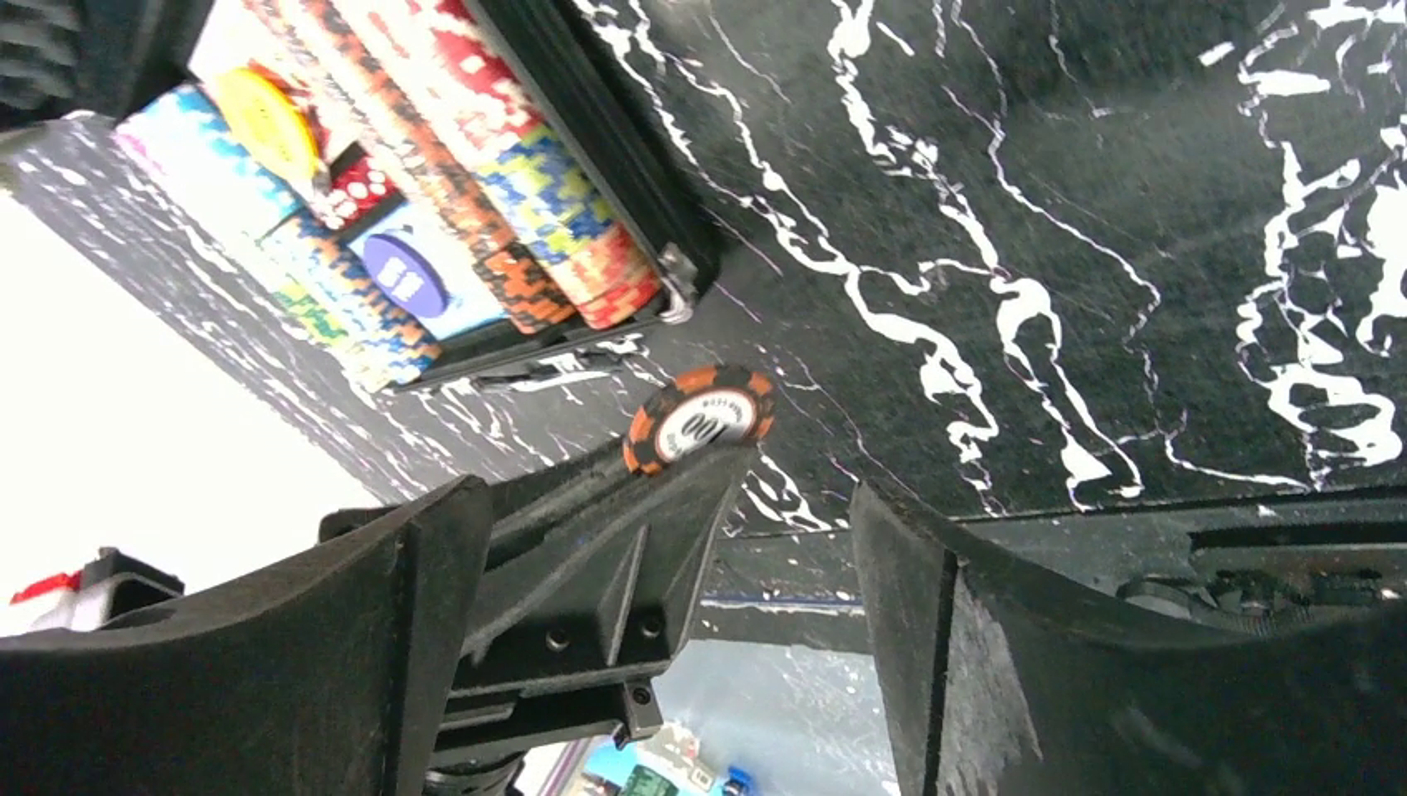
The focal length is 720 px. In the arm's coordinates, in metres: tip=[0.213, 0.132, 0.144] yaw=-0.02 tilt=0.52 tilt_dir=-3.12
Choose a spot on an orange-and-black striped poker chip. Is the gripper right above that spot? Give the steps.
Orange-and-black striped poker chip: pixel (715, 407)
Going straight down, the gripper lands at: (887, 172)
Error right in the picture ~ -0.007 m
Error up in the picture ~ -0.012 m
Picture right, in the arm's axes = (cos(yaw), sin(yaw)) = (cos(-0.02), sin(-0.02)) = (1.000, -0.020)
Picture up, in the arm's axes = (-sin(yaw), cos(yaw)) = (0.020, 1.000)
Move = error right * picture right + error up * picture up = -0.007 * (1.000, -0.020) + (-0.012) * (0.020, 1.000) = (-0.007, -0.012) m
Target = tip + move = (0.213, 0.132) + (-0.007, -0.012) = (0.206, 0.120) m
Length of the move = sqrt((-0.007)**2 + (-0.012)**2) = 0.014 m
Lined up (within 0.02 m)? 0.014 < 0.02, so yes
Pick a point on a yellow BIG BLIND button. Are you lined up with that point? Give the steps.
Yellow BIG BLIND button: pixel (266, 120)
Going straight down, the gripper lands at: (887, 172)
Error right in the picture ~ -0.251 m
Error up in the picture ~ -0.031 m, after correcting for the viewing angle (in raw pixels, the point is above the landing spot)
Picture right, in the arm's axes = (cos(yaw), sin(yaw)) = (cos(-0.02), sin(-0.02)) = (1.000, -0.020)
Picture up, in the arm's axes = (-sin(yaw), cos(yaw)) = (0.020, 1.000)
Move = error right * picture right + error up * picture up = -0.251 * (1.000, -0.020) + (-0.031) * (0.020, 1.000) = (-0.252, -0.026) m
Target = tip + move = (0.213, 0.132) + (-0.252, -0.026) = (-0.039, 0.106) m
Length of the move = sqrt((-0.252)**2 + (-0.026)**2) = 0.253 m
Lined up (within 0.02 m)? 0.253 >= 0.02, so no
